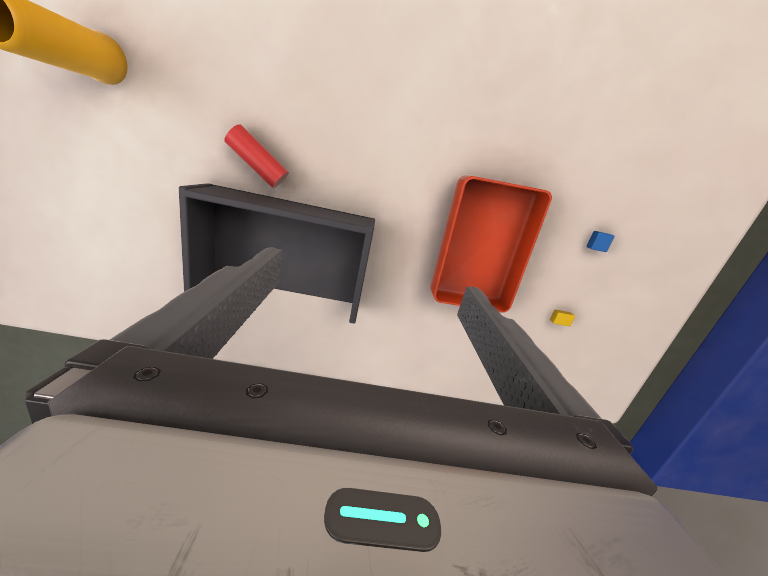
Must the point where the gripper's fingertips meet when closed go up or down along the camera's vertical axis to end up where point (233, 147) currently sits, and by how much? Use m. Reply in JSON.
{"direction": "up", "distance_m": 0.145}

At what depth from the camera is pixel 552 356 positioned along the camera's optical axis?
0.44 meters

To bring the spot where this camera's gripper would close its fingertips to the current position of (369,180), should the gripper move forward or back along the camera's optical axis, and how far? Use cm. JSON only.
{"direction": "forward", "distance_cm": 13.7}

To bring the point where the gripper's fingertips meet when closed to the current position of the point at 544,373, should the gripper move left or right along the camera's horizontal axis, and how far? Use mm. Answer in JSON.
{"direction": "right", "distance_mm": 73}

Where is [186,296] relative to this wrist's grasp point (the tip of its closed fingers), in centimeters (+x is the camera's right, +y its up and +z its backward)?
(-7.2, -0.6, 9.0)

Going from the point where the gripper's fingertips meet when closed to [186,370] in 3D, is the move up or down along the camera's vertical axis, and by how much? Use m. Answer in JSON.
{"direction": "down", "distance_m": 0.022}

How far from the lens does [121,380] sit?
0.206ft

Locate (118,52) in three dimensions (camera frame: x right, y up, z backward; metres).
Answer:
(-0.262, 0.233, -0.292)

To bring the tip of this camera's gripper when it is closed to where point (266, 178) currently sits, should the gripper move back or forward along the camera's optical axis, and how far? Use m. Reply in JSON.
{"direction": "forward", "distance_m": 0.114}

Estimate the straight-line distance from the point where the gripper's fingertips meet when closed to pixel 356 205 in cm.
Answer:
17.8

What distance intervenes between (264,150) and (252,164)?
0.02m

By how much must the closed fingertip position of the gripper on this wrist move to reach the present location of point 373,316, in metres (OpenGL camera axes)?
(-0.008, -0.043, -0.206)

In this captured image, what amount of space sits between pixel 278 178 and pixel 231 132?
0.06m

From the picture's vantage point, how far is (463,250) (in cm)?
37.5

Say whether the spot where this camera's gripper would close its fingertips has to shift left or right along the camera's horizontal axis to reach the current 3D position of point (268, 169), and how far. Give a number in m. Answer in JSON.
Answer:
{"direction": "left", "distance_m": 0.117}

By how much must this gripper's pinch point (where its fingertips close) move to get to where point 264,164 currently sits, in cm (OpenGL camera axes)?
(-12.0, 12.9, -10.6)

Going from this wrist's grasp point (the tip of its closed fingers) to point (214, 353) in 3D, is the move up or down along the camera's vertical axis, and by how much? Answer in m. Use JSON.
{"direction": "down", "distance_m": 0.030}

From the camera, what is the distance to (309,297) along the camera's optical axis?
0.40 metres

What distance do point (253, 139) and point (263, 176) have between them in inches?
1.48

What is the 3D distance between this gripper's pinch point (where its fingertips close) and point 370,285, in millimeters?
188
